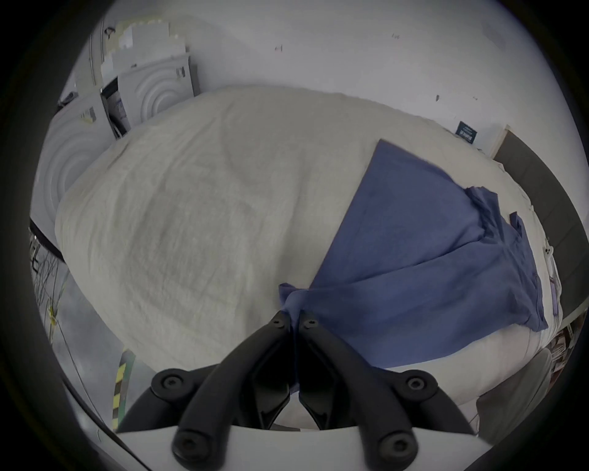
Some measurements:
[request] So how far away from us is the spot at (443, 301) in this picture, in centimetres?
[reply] 13.2
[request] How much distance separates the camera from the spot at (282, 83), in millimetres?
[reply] 802
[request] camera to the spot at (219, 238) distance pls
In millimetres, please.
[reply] 168
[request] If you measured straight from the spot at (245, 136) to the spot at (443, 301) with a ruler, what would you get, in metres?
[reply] 0.399
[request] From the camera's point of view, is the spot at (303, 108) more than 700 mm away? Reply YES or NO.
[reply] NO
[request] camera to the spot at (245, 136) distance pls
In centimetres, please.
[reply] 29.4
